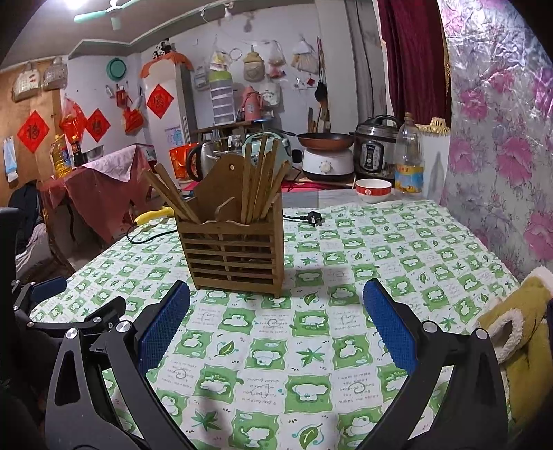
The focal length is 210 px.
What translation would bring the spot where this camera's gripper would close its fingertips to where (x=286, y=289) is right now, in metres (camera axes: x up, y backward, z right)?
(-0.065, -0.178, 0.012)

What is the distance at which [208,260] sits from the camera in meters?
0.29

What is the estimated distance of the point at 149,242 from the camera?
48.7 centimetres

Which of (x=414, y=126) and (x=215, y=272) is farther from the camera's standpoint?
(x=414, y=126)

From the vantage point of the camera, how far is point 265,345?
21.5 centimetres

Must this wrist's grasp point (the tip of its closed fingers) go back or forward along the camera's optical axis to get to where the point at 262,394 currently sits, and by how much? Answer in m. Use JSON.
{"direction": "forward", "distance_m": 0.027}

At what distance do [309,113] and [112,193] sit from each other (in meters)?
2.10

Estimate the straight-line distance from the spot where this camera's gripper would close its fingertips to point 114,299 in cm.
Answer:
14.1

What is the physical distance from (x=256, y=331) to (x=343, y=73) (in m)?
2.28

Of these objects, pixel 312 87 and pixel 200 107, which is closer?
pixel 312 87

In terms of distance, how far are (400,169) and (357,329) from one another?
0.58m

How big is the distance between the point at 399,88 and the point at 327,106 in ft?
4.46

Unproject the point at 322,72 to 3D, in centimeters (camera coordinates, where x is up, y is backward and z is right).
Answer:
(157.3, -181.6, 47.5)

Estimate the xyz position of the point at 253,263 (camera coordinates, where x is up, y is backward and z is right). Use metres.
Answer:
(-0.056, -0.279, -0.031)

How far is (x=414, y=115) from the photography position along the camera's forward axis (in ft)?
2.33

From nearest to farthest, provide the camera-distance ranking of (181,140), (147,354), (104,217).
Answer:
1. (147,354)
2. (104,217)
3. (181,140)

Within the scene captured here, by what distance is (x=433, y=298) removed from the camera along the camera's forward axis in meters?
0.23

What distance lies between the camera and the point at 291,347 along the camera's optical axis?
0.21m

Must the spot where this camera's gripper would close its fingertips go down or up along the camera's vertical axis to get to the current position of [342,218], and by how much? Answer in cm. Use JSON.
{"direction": "up", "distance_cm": 4.5}

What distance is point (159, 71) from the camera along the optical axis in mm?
1734

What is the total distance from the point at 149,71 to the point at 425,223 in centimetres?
293.1

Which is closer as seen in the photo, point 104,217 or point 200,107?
point 104,217

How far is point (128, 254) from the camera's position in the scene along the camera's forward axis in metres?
0.43

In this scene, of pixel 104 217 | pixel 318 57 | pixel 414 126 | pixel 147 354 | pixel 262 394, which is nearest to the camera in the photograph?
pixel 147 354

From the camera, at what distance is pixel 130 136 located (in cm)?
230.6

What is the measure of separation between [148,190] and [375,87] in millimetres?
2328

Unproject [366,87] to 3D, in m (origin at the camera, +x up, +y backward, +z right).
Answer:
(1.372, -1.722, 0.907)
